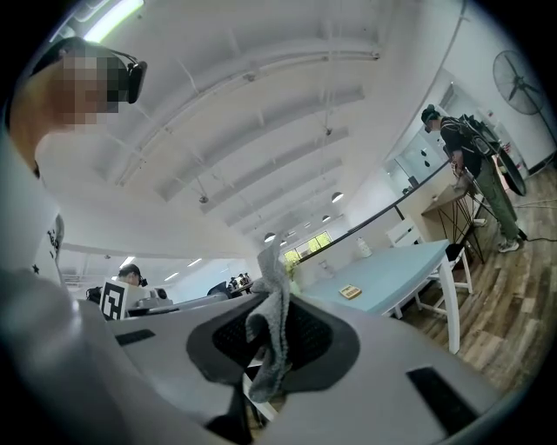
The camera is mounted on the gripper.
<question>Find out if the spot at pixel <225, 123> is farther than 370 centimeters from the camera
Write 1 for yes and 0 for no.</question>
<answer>0</answer>
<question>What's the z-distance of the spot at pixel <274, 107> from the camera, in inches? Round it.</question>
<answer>approximately 82 inches</answer>
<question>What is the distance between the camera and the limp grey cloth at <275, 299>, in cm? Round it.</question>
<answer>approximately 8 centimeters</answer>
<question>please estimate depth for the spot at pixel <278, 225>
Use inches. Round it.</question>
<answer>approximately 264 inches</answer>
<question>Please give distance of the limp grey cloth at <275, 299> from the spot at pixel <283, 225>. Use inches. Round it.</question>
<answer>approximately 263 inches</answer>
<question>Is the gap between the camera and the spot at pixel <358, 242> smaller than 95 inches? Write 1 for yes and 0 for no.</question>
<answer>1</answer>
